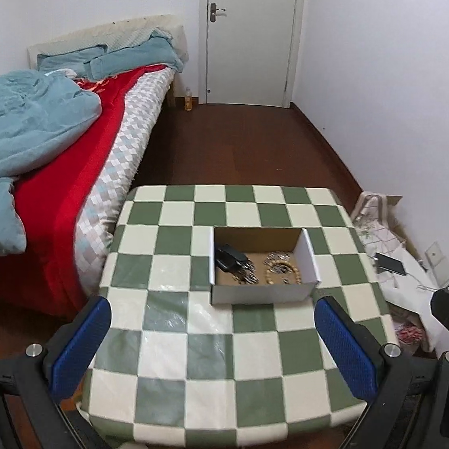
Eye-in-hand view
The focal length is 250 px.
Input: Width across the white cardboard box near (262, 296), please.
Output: 14.0cm
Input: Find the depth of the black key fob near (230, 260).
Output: 44.0cm
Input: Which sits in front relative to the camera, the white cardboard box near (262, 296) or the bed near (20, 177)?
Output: the white cardboard box
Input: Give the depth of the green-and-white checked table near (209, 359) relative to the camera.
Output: 35.2cm
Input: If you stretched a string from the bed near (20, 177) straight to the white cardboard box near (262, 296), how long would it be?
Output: 71.8cm
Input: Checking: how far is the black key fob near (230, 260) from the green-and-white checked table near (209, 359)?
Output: 17.7cm
